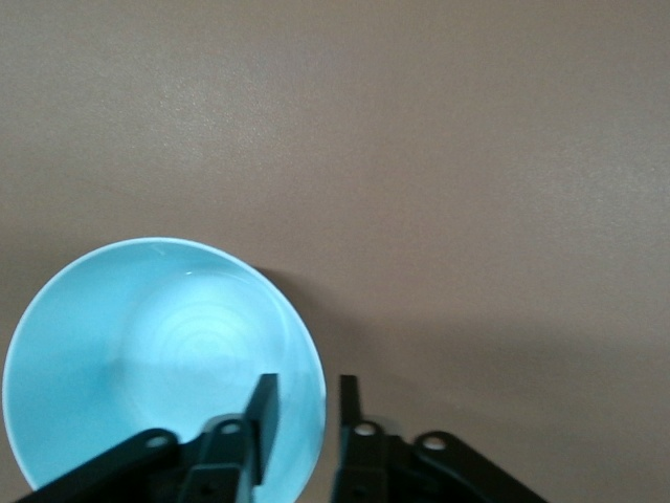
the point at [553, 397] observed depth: 18.3 cm
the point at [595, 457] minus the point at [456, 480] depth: 8.8 cm
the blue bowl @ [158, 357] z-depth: 18.8 cm
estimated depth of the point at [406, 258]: 18.3 cm
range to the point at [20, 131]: 18.7 cm
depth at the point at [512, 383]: 18.3 cm
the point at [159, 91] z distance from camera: 18.4 cm
